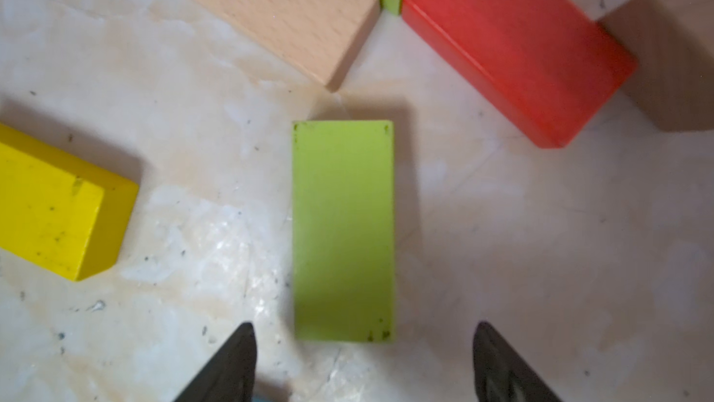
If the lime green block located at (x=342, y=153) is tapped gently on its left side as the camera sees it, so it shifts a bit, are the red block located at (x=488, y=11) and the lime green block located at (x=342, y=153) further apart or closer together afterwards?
closer together

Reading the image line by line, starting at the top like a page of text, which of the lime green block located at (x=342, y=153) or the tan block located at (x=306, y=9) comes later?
the lime green block

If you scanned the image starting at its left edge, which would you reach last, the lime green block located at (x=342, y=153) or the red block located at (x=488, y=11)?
the red block

